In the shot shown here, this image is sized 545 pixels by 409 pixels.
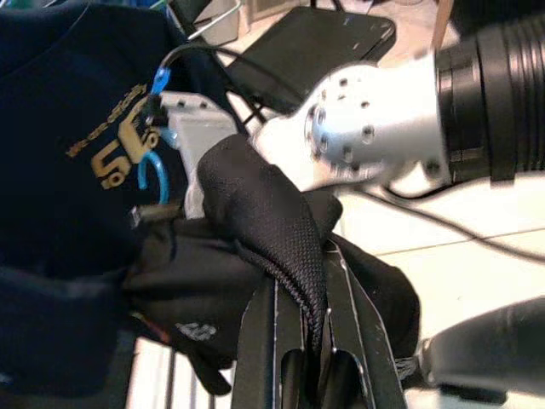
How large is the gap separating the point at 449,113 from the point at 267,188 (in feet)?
0.337

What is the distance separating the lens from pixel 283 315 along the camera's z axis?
0.072m

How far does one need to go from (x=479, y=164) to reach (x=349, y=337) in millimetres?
132

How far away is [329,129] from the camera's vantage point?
7.19 inches

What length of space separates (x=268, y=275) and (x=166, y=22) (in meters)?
0.456

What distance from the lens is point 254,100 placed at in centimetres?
88.9

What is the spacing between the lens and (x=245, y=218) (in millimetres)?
92

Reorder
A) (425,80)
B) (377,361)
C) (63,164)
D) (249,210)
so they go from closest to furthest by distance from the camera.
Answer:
(377,361) < (249,210) < (425,80) < (63,164)

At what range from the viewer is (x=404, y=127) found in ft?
0.525

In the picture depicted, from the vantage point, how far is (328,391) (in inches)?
2.62

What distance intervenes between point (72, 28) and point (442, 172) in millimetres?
387

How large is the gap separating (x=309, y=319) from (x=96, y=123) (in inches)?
16.34

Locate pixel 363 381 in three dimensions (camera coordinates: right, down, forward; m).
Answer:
(0.016, 0.031, 0.060)

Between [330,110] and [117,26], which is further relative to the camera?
[117,26]

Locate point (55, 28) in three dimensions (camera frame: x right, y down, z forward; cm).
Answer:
(-22.0, -17.6, 34.4)

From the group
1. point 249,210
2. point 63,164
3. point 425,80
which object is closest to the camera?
point 249,210

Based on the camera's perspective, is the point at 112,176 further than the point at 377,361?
Yes

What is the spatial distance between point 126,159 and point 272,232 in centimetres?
41.5

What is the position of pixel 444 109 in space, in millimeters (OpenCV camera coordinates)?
(75, -42, 151)

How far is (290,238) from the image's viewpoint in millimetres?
83

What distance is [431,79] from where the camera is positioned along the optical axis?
151 millimetres

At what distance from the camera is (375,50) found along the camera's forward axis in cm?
87.6
